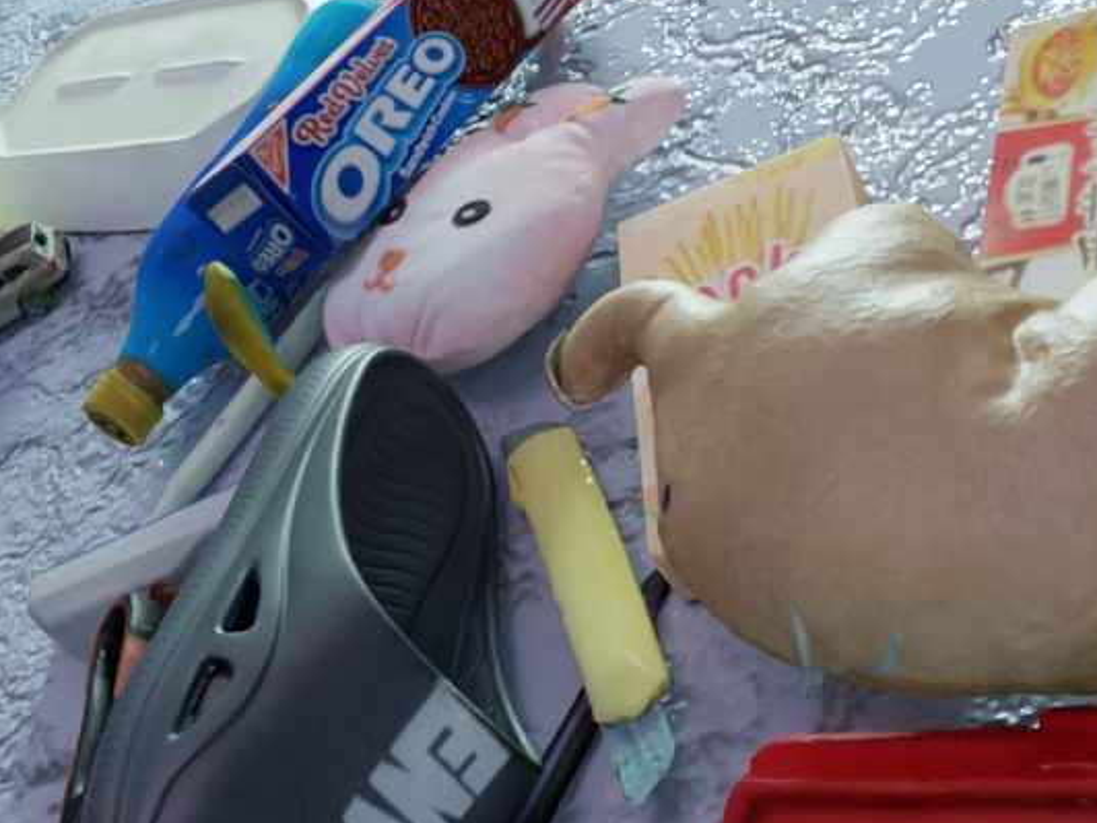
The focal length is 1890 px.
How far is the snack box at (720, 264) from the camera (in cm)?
60.6
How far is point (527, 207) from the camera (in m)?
0.690
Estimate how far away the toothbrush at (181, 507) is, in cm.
75.8
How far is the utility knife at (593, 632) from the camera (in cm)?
58.8
